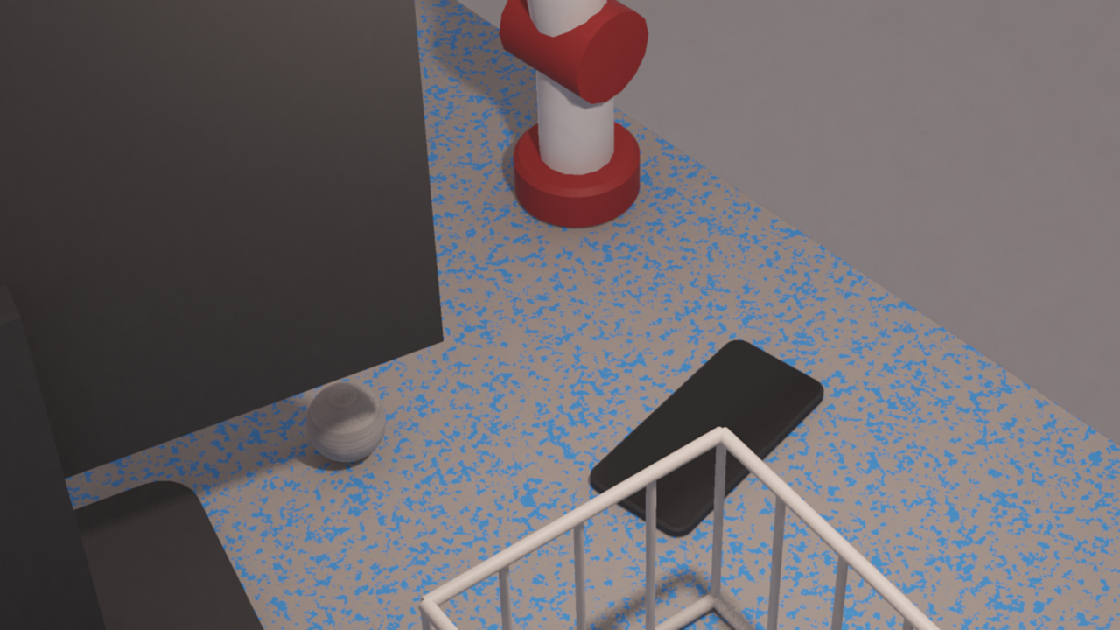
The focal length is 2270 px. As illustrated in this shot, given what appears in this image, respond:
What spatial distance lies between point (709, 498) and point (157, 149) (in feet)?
1.397

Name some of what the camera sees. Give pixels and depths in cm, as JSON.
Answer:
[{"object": "ball", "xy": [346, 422], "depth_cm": 134.9}]

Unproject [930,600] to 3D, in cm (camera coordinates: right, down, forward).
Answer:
(21.2, 16.3, 129.8)

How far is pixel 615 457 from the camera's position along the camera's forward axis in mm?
1369

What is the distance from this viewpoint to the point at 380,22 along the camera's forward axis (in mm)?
1097

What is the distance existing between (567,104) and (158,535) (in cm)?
38.3

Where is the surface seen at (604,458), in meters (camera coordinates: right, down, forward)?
(0.027, 0.087, 1.369)

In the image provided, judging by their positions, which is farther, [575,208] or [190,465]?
[575,208]

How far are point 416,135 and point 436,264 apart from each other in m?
0.094

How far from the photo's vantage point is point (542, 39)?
1433mm

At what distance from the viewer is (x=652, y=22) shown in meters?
2.866

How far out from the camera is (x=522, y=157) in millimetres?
1524

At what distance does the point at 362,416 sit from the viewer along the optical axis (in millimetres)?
1352

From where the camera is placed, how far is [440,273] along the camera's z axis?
4.911 feet

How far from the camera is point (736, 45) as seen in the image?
9.285 ft

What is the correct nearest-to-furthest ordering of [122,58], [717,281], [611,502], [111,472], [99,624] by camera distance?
[122,58], [611,502], [99,624], [111,472], [717,281]

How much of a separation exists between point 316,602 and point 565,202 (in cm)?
34.3

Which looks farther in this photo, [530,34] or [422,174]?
[530,34]
